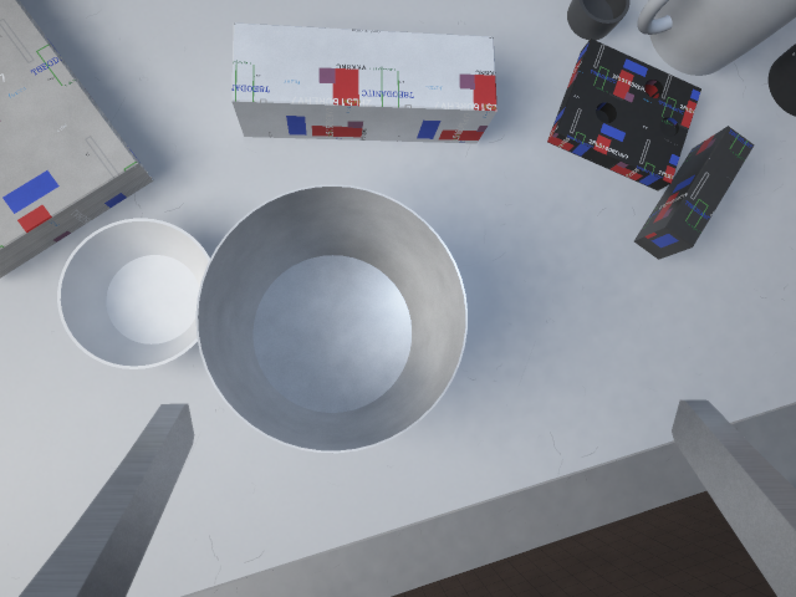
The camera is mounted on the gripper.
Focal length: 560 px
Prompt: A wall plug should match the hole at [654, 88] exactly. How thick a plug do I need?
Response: Around 1.5 cm.

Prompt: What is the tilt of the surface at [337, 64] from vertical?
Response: Around 90°.

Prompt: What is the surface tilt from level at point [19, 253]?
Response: Around 90°.

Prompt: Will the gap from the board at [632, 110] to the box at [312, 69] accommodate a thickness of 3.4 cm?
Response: Yes.

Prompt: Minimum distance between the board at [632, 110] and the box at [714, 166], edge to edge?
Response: Around 0.4 cm.

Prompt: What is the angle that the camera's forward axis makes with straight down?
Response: Around 11°.

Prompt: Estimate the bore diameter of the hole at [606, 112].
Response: Around 1.6 cm.

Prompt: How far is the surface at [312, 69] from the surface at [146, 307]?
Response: Around 18.3 cm.

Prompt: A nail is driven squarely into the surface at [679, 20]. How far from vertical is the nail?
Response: Around 87°.

